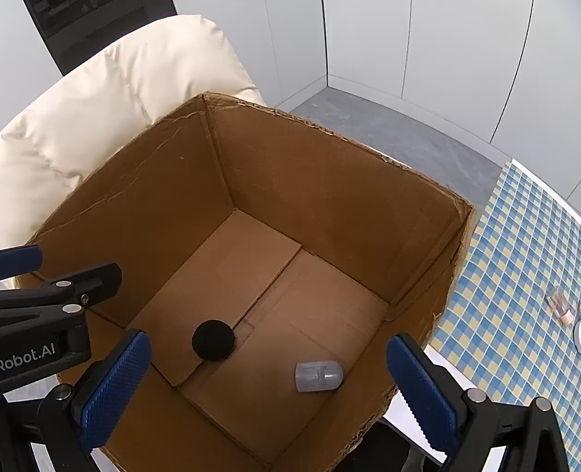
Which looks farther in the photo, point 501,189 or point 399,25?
point 399,25

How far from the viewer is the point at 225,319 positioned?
1.154ft

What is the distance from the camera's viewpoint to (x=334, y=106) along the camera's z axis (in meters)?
1.289

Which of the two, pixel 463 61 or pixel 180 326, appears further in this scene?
pixel 463 61

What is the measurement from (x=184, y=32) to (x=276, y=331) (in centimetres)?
45.6

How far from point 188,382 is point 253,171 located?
0.907ft

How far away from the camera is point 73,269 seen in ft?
0.777

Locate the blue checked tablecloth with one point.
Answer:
(532, 247)

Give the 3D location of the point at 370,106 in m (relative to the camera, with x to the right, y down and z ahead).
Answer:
(0.409, -0.648, 1.277)

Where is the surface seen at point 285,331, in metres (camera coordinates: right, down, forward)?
(-0.005, 0.119, 0.342)

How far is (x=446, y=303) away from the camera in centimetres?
13.7

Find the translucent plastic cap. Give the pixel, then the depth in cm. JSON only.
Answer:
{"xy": [319, 377], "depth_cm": 29.8}

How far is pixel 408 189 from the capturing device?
210mm

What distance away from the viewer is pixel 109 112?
31.9cm

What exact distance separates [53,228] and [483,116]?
1.376m

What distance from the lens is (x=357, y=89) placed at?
130.9 cm

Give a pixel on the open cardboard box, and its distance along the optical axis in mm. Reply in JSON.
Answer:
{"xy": [312, 155], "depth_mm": 255}

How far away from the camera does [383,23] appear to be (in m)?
0.911

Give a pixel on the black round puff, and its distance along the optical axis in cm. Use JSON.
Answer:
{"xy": [213, 340], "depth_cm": 32.3}

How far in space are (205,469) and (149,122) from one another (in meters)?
0.449

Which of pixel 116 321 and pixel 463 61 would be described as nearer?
pixel 116 321
